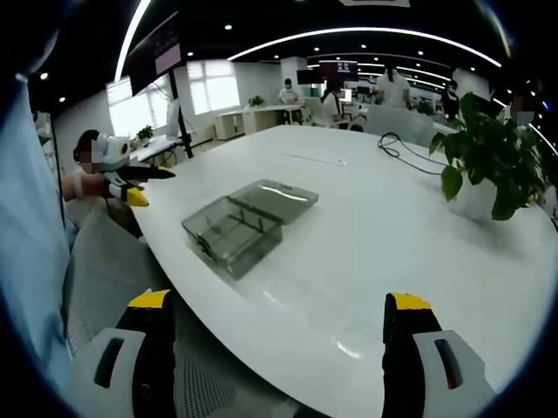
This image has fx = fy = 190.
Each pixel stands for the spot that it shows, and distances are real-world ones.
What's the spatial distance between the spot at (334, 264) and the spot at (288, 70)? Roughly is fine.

approx. 604 cm

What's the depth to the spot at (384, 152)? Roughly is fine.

approx. 66 cm

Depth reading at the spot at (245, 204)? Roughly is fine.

approx. 35 cm

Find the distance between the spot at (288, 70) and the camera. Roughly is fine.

approx. 437 cm

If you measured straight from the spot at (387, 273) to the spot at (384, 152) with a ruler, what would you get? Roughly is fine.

approx. 62 cm

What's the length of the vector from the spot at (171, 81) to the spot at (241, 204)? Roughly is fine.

approx. 105 cm

